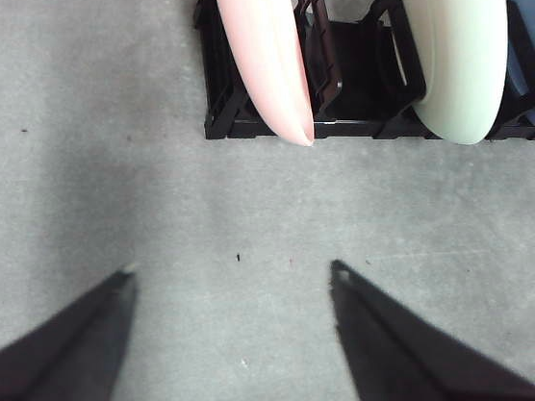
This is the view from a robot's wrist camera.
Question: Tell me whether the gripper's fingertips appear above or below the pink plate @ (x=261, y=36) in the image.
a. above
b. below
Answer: b. below

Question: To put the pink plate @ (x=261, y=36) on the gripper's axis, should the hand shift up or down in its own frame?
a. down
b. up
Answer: b. up

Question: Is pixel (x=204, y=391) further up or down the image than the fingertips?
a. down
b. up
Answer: a. down

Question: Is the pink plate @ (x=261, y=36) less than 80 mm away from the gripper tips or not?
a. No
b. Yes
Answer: a. No

